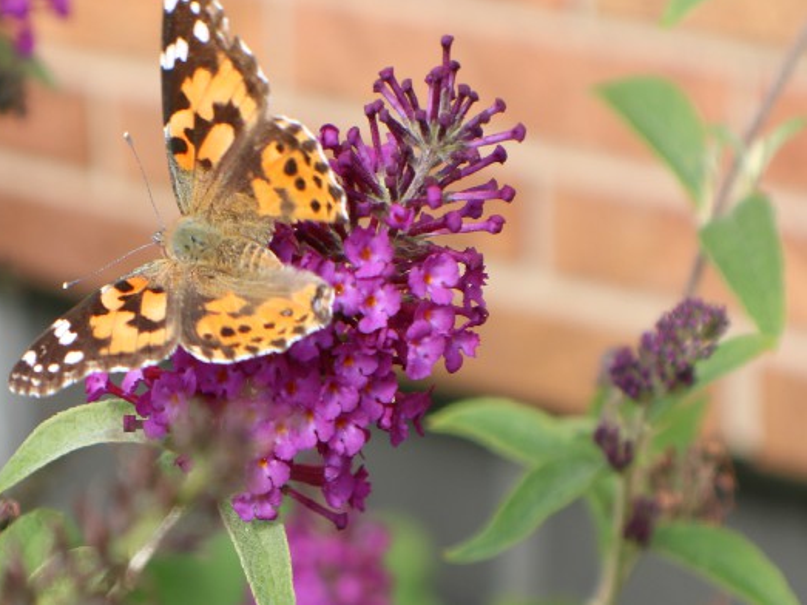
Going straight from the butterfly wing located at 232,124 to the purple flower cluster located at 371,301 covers 2.0 inches.
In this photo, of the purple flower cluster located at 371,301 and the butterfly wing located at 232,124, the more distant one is the butterfly wing.
